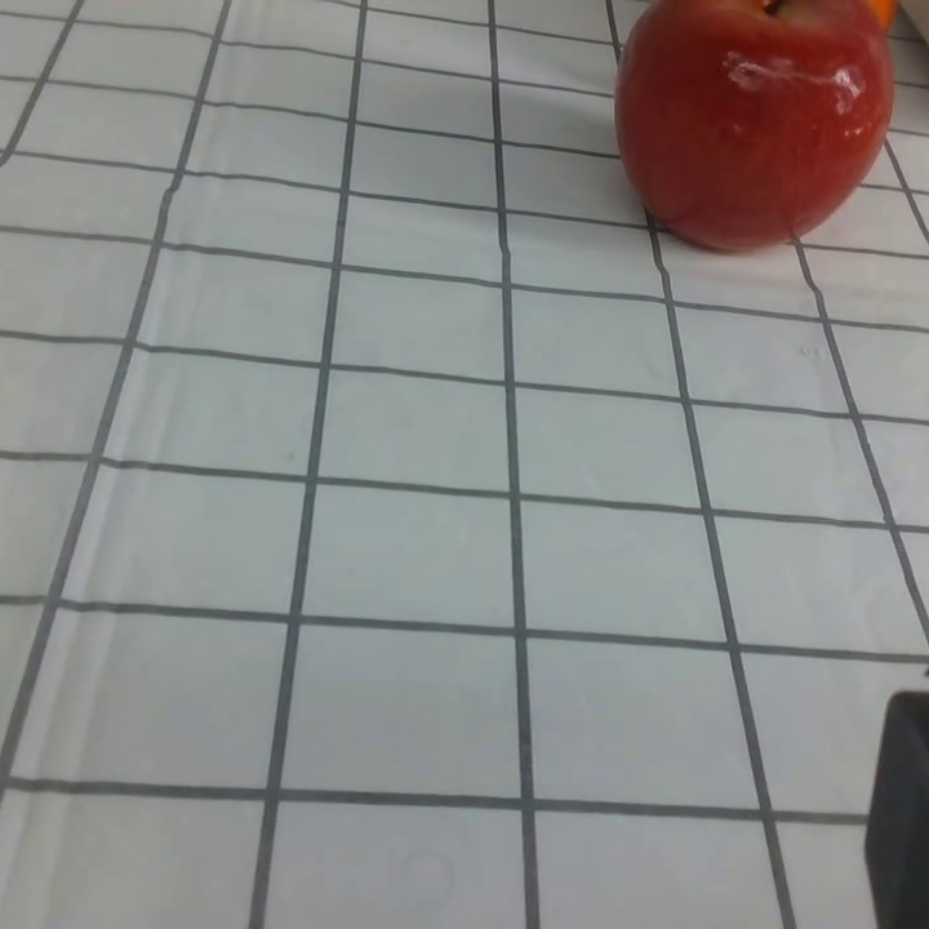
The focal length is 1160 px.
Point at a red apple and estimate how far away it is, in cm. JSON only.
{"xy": [752, 123], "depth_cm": 31.6}
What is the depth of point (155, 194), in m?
0.336
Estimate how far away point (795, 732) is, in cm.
23.7
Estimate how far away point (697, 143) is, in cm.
32.3
